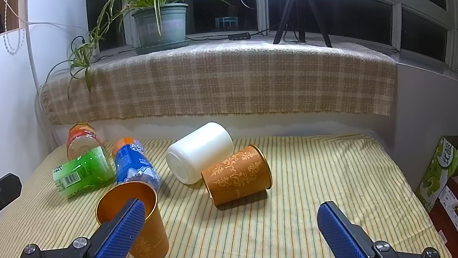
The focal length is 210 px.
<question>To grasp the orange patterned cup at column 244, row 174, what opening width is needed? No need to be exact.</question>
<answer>Roughly 0.06 m</answer>
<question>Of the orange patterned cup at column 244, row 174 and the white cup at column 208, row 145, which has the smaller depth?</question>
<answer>The orange patterned cup</answer>
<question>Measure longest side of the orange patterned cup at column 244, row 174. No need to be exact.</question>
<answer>Roughly 0.09 m</answer>
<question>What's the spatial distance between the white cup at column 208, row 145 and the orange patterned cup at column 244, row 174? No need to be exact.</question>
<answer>Roughly 0.08 m</answer>
